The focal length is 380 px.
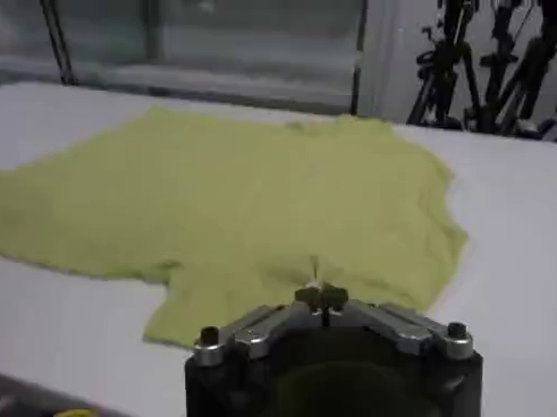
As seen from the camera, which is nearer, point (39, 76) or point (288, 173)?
point (288, 173)

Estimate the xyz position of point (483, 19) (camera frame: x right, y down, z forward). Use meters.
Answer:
(0.757, -0.697, 1.324)

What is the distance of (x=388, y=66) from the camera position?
1470mm

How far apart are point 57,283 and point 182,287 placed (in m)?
0.101

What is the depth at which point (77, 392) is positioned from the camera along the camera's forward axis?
0.227 meters

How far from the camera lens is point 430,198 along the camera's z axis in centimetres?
42.4

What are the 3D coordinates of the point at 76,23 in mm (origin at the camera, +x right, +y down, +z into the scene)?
(-654, -603, 1287)

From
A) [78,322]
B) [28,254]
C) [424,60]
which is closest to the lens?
[78,322]

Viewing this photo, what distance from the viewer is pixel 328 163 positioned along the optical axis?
20.34 inches

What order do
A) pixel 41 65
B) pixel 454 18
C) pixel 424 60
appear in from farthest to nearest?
pixel 41 65 → pixel 424 60 → pixel 454 18

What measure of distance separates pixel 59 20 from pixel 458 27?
1183mm

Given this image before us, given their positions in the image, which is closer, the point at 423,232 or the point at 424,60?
the point at 423,232

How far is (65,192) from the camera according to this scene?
17.59 inches

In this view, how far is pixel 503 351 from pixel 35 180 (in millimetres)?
517

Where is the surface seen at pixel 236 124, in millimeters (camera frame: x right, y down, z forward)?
(-71, -146, 665)

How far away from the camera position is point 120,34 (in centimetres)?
148.4

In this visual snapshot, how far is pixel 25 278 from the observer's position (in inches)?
12.59

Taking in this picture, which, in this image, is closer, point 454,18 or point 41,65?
point 454,18

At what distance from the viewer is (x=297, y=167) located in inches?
19.91

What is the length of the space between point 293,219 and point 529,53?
1.084m

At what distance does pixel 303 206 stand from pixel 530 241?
0.768ft

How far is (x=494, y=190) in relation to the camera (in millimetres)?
445

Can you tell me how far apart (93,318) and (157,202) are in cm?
17.0
